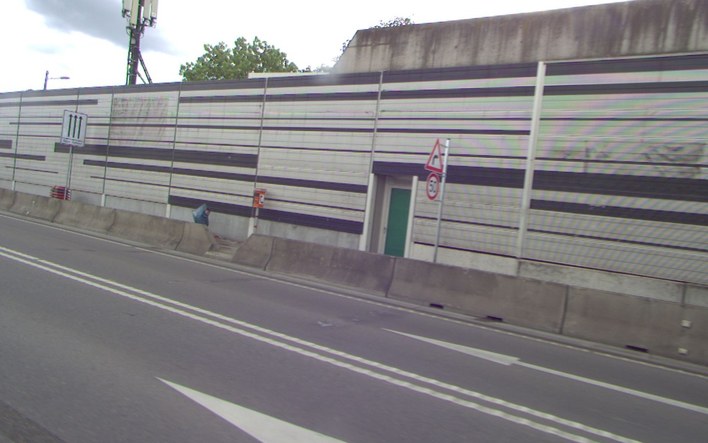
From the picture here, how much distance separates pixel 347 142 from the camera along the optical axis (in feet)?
42.1

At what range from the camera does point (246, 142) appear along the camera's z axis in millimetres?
14935

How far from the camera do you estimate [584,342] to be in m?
7.95

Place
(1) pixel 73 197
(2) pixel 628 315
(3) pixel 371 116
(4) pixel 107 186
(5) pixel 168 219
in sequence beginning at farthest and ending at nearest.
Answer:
(1) pixel 73 197
(4) pixel 107 186
(5) pixel 168 219
(3) pixel 371 116
(2) pixel 628 315

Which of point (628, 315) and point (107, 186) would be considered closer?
point (628, 315)

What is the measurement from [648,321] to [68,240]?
14.0 meters

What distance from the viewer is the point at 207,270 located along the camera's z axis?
11303 millimetres

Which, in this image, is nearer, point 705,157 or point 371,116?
point 705,157

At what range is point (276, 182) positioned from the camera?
46.5 feet

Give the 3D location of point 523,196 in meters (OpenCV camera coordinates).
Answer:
(3.60, -0.52, 10.20)

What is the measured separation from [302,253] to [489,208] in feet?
14.7

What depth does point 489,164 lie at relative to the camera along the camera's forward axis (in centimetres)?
1066

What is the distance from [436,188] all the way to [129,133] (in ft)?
42.1

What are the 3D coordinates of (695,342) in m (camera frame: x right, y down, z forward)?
(5.28, 1.79, 7.31)

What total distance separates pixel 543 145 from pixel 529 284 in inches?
119

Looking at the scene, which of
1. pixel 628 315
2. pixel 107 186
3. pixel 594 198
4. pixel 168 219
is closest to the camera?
pixel 628 315

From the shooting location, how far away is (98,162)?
19406mm

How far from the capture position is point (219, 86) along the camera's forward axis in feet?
51.5

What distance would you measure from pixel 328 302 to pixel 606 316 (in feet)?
15.6

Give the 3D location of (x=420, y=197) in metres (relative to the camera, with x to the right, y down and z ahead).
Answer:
(1.58, -0.55, 11.57)

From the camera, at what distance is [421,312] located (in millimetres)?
8912

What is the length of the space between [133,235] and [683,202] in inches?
573

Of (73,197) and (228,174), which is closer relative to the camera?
(228,174)
